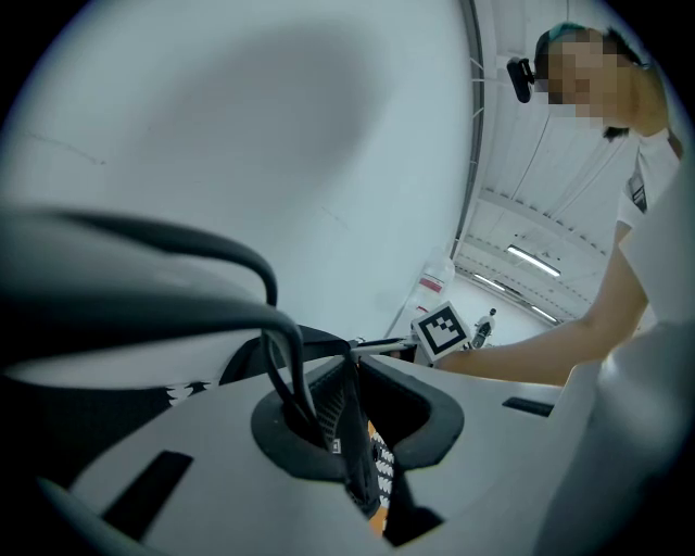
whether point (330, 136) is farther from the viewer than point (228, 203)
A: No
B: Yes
B: Yes
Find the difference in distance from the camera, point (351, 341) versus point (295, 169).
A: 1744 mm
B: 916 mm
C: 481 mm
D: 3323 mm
C: 481 mm
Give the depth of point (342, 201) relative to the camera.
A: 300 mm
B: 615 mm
A: 300 mm
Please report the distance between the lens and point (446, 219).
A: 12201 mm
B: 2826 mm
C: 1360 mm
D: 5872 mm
C: 1360 mm
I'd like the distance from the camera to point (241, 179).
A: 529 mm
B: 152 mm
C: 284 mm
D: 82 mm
B: 152 mm
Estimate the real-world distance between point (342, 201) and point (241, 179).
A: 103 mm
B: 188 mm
B: 188 mm
